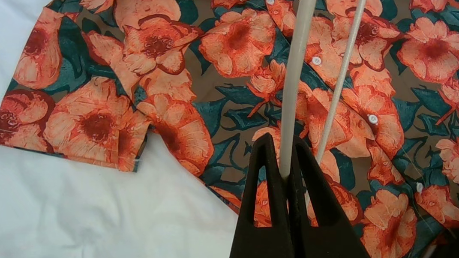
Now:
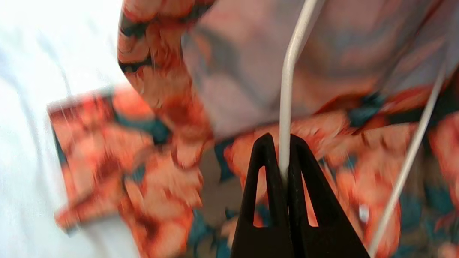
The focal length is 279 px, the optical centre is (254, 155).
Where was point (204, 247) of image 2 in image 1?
[240, 153]
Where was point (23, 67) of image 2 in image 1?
out of view
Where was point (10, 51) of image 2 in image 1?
out of view
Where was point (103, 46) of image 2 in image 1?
out of view
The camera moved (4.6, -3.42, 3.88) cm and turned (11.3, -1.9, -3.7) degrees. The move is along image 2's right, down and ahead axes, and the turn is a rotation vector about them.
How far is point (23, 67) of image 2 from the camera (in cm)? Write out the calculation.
In image 1: out of view, so can't triangulate
Depth by eye ≈ 36.3 cm
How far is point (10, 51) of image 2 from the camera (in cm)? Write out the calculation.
In image 1: out of view, so can't triangulate
Depth by eye ≈ 37.3 cm
